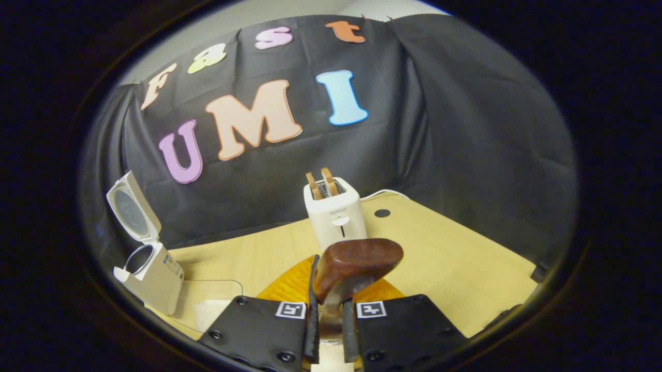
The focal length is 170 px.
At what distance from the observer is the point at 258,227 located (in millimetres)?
688

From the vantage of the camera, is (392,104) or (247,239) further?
(392,104)

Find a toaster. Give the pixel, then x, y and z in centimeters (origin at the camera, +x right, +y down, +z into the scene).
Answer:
(335, 217), at (0.8, 6.2, 33.5)

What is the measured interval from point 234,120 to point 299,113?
274mm

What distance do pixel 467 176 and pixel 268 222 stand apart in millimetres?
968

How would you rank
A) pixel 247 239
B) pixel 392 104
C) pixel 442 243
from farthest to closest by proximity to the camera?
1. pixel 392 104
2. pixel 247 239
3. pixel 442 243

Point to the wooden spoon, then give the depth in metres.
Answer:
(354, 266), 0.059 metres

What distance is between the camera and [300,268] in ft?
0.366

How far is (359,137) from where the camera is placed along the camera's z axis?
63.8 cm

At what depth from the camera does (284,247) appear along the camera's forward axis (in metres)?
0.457

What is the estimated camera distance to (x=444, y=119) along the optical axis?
582 millimetres

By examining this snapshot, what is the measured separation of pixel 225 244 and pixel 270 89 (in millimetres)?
731

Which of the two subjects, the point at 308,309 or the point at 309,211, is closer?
the point at 308,309

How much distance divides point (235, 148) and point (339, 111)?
1.505ft

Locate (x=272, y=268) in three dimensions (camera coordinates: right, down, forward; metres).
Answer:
(-0.157, 0.234, 0.369)

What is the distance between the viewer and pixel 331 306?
7.7 cm

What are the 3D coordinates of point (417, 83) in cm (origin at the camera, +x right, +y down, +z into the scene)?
(43.8, -62.6, 58.0)

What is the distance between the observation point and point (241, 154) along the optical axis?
578mm

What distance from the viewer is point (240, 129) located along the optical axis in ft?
1.783
